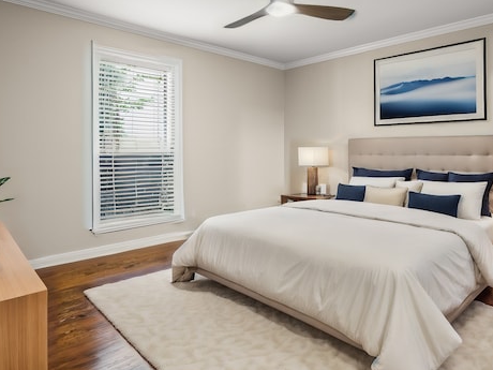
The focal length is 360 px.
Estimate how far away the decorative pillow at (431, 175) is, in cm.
389.5
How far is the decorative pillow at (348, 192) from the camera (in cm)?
402.3
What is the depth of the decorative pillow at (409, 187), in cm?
378.0
